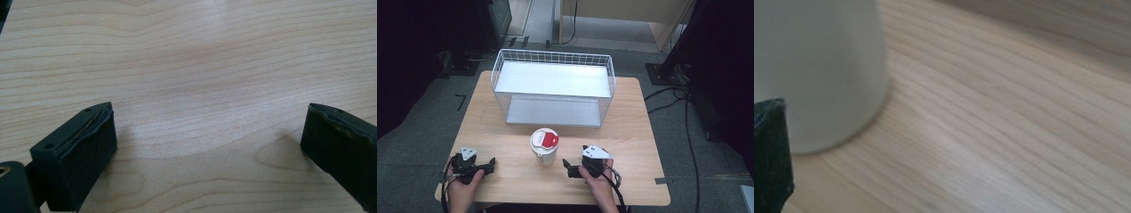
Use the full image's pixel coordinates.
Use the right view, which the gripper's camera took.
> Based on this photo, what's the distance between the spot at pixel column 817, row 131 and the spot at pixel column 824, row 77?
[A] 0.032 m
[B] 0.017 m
A
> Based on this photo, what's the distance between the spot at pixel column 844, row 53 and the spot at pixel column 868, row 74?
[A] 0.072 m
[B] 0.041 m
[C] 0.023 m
C
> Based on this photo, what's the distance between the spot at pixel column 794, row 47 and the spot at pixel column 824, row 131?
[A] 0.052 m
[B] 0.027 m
A
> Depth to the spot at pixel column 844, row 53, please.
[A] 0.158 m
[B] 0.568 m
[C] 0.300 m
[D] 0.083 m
A
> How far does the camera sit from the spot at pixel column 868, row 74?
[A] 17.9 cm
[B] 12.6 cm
A
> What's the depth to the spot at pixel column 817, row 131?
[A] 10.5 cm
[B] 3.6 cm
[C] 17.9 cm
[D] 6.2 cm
C
